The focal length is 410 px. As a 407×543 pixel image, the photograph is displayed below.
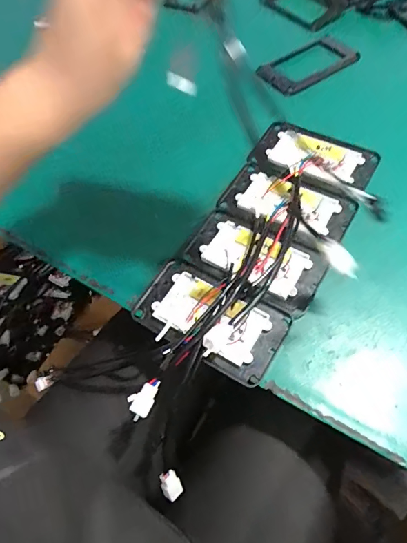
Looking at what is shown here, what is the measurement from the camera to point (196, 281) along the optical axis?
45.1 cm

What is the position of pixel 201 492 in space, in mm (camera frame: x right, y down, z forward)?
(-3, 245, 448)

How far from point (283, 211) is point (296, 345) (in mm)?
164

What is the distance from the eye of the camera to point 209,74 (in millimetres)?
382

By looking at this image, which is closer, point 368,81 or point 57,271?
point 368,81

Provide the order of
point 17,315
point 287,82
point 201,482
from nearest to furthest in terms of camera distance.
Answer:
point 201,482, point 287,82, point 17,315

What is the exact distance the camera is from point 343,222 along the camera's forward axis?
48.4 cm

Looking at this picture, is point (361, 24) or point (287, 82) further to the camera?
point (361, 24)

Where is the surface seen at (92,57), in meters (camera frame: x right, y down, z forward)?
(-0.087, -0.169, 0.320)

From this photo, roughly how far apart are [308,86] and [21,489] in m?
0.63

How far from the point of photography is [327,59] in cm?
64.7

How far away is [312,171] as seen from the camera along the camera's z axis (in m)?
0.52

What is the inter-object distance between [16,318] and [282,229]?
855 mm

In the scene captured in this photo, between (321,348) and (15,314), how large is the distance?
0.91 metres

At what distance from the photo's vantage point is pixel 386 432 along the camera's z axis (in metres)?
0.36

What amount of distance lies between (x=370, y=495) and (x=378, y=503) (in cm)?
2.1

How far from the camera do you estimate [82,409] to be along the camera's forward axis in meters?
0.47

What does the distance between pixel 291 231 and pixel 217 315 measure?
0.14 metres

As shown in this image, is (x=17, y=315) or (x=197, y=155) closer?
(x=197, y=155)

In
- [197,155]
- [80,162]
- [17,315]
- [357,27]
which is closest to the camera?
[80,162]

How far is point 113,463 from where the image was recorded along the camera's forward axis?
18.58 inches

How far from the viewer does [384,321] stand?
41.8 centimetres

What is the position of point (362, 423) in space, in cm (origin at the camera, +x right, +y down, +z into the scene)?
(14.4, 13.8, 36.8)
